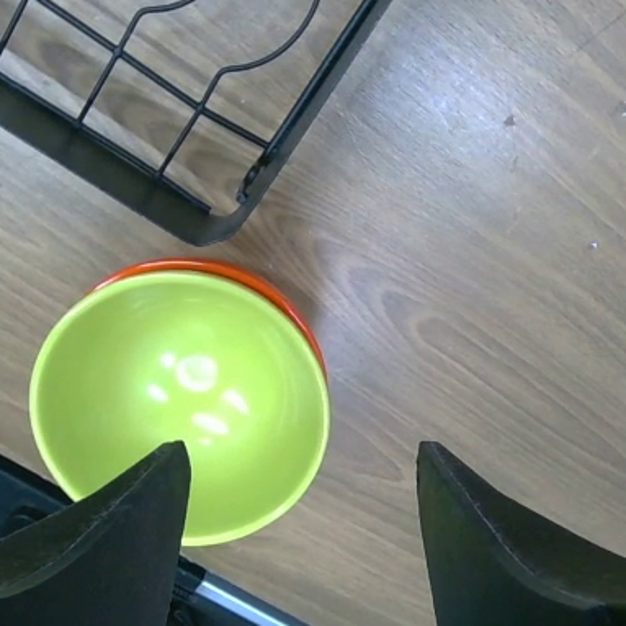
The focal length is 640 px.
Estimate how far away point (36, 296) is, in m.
0.30
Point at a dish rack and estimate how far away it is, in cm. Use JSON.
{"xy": [138, 180], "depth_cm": 24.5}
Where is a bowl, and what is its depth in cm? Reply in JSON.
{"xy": [164, 358], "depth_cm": 27.4}
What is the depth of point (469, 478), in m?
0.12
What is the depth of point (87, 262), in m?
0.29
